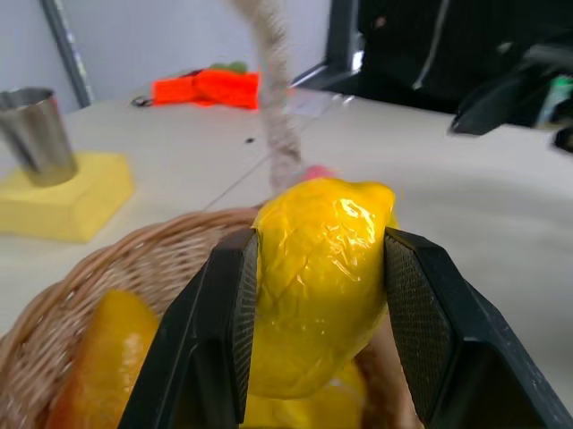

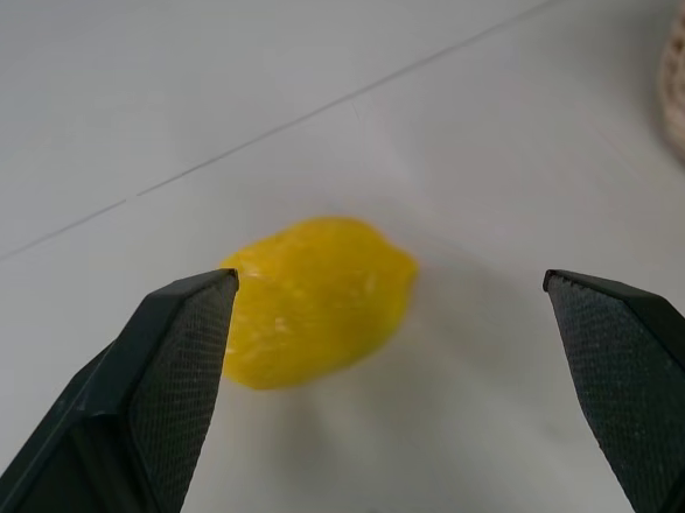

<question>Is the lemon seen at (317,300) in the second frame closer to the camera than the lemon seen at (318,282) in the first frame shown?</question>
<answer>Nope.</answer>
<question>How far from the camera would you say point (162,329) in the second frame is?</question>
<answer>6.9 centimeters.</answer>
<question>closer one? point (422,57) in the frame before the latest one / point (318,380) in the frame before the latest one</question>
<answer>Point (318,380) in the frame before the latest one.</answer>
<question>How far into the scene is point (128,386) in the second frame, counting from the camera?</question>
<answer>6.0 centimeters.</answer>
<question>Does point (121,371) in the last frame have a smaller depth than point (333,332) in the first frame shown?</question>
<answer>Yep.</answer>
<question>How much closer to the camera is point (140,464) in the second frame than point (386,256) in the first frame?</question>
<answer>3.7 centimeters.</answer>
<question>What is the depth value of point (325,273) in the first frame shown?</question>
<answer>9.3 centimeters.</answer>
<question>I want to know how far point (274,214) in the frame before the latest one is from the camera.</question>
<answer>10.1 centimeters.</answer>
